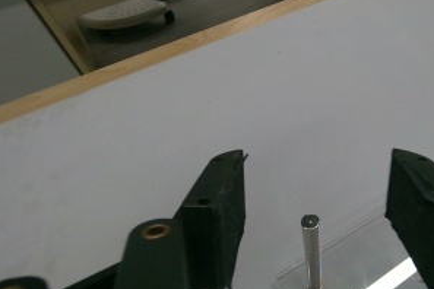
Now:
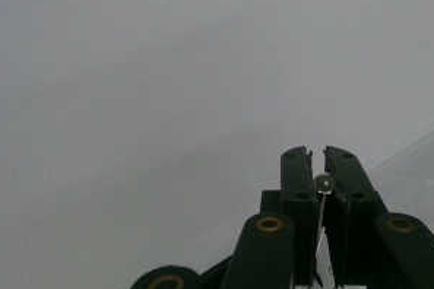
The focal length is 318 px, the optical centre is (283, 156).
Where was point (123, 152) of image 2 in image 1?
[166, 211]
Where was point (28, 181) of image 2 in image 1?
[100, 236]
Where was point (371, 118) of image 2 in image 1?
[364, 169]
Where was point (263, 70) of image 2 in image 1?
[273, 142]
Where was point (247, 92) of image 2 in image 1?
[260, 159]
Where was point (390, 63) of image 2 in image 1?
[380, 123]
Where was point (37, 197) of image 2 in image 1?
[104, 247]
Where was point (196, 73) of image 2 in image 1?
[222, 150]
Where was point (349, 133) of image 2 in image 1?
[345, 182]
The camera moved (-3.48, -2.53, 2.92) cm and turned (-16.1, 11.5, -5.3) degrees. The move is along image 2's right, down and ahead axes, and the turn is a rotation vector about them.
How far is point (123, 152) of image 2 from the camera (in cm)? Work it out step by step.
Match in image 1: (166, 211)
Lens distortion: small
Without the rotation = (166, 211) rotated by (16.1, -11.5, 5.3) degrees = (86, 106)
Parallax in y = 106 - 152 = -46 px
Pixels from centre = 106 - 156 = -50 px
Depth = (focal length * move down - pixels from centre * move ahead) / parallax = (318 * (-2.53) - (-50) * 2.92) / (-46) = (-804.54 - (-146)) / (-46) = -658.54 / (-46) = 14.3 cm
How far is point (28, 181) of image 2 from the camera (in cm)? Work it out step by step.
Match in image 1: (100, 236)
Lens distortion: small
Without the rotation = (100, 236) rotated by (16.1, -11.5, 5.3) degrees = (5, 127)
Parallax in y = 127 - 181 = -54 px
Pixels from centre = 127 - 156 = -29 px
Depth = (focal length * move down - pixels from centre * move ahead) / parallax = (318 * (-2.53) - (-29) * 2.92) / (-54) = (-804.54 - (-84.68)) / (-54) = -719.86 / (-54) = 13.3 cm
